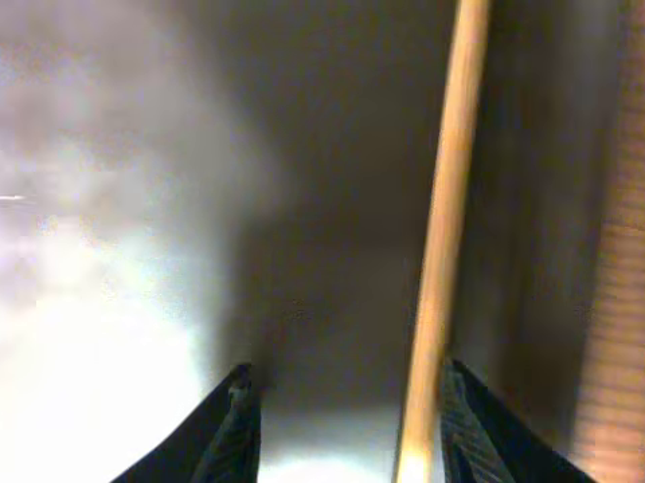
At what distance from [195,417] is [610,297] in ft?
0.30

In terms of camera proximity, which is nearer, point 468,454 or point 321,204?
point 468,454

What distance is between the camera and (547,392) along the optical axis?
0.10 m

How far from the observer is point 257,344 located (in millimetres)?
101

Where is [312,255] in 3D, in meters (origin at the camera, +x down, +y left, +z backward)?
(0.003, 0.002, -0.100)

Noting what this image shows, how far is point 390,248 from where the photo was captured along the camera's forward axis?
0.325 ft

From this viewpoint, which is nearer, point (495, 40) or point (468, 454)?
point (468, 454)

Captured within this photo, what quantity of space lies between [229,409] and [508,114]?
8.4cm

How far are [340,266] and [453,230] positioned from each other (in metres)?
0.03

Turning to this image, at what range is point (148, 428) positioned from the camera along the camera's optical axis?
0.10 metres

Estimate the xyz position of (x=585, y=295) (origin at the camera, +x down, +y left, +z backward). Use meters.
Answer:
(0.013, -0.061, -0.097)

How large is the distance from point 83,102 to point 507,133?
9.5 centimetres

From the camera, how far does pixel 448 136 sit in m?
0.09

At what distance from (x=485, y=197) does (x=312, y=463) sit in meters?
0.07

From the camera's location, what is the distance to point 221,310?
0.331 ft

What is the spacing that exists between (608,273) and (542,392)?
0.03 metres

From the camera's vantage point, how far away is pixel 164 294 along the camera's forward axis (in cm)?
10.1

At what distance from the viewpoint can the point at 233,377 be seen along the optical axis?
0.09 metres

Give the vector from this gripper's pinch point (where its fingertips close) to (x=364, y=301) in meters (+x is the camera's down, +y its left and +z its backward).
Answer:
(-0.021, -0.003, -0.005)

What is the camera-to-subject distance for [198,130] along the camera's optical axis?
0.327 feet

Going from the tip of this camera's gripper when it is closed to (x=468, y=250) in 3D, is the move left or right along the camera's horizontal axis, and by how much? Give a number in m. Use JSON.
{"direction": "right", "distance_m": 0.026}

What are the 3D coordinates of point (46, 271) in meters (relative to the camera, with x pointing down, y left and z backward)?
(0.007, 0.061, -0.102)

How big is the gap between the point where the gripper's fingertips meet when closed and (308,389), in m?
0.01
